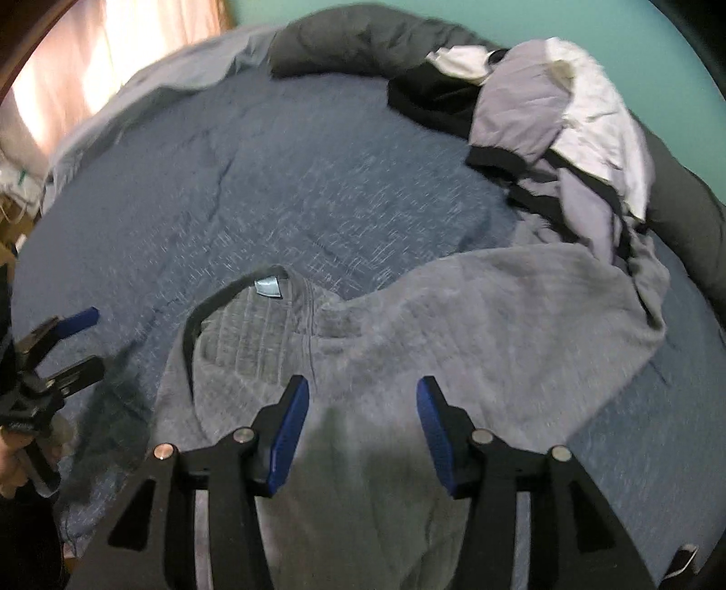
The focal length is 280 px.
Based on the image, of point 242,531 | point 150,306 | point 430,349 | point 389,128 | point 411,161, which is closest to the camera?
point 242,531

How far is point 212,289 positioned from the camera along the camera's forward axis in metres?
0.26

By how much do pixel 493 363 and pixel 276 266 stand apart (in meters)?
0.22

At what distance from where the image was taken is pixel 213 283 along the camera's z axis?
0.26 m

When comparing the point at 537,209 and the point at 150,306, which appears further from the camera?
the point at 537,209

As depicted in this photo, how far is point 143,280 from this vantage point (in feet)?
0.88

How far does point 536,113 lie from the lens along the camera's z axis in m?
0.27

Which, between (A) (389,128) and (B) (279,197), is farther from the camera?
(A) (389,128)

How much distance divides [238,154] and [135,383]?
1.242 ft

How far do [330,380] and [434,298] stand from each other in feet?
0.33

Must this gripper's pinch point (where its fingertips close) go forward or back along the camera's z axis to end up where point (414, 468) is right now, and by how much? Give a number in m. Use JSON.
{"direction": "forward", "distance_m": 0.030}

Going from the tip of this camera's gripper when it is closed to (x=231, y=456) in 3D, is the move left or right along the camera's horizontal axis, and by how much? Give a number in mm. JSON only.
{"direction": "left", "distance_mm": 39}

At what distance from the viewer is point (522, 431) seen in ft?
0.57

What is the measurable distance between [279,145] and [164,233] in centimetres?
23.0

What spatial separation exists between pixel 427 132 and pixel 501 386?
427mm

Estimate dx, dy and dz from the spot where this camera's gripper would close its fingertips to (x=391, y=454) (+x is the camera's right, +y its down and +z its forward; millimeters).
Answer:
(18, 59, 38)

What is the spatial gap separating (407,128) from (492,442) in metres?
0.49

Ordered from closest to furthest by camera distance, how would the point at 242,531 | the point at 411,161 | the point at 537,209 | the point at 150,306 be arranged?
the point at 242,531
the point at 150,306
the point at 537,209
the point at 411,161

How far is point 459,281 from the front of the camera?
0.699 ft

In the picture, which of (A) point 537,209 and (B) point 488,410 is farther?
(A) point 537,209

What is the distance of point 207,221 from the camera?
0.999 ft

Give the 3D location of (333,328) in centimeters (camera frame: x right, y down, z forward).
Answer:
(-2.6, 1.6, 23.9)

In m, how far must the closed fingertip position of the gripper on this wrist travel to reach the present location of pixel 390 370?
0.07

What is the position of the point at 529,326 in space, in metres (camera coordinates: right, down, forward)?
(0.134, 0.013, 0.197)

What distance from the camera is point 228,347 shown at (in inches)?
8.35

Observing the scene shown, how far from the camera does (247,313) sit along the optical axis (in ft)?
0.79

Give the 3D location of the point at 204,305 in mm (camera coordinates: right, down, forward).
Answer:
(-146, -4, 227)
